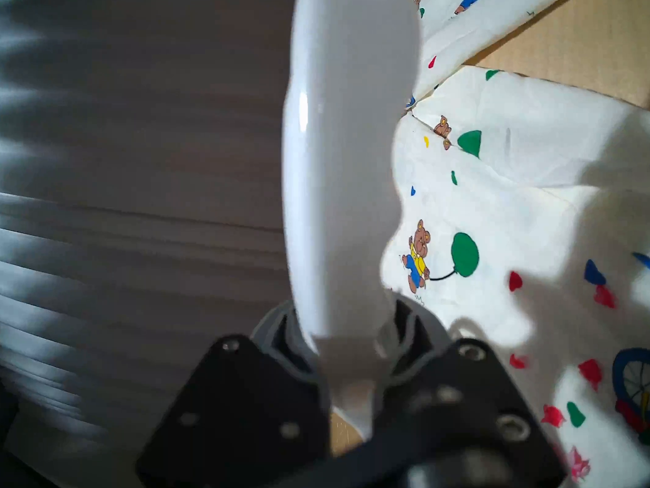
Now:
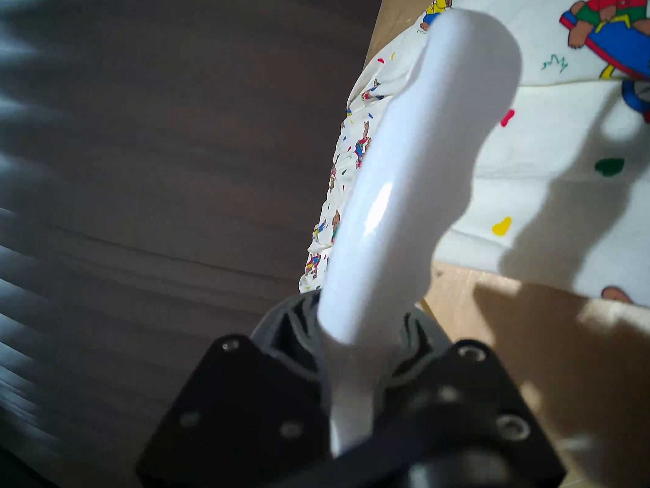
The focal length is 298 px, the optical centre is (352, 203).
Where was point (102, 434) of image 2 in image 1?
[147, 415]
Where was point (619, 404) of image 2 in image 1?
on the gripper
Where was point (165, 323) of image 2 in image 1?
[203, 289]
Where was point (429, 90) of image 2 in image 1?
moved
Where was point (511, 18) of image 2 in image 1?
out of view
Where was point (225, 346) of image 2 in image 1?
on the gripper
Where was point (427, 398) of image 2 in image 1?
on the gripper
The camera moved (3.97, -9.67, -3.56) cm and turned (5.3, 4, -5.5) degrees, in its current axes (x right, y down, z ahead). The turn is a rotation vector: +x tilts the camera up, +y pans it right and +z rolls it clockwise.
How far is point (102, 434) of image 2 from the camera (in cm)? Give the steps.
Match in image 1: (147, 415)
Lens distortion: too large to triangulate
Depth ≈ 119.6 cm
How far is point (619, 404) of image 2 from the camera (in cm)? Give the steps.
Match in image 1: it moves with the camera, so can't triangulate
Depth ≈ 6.1 cm
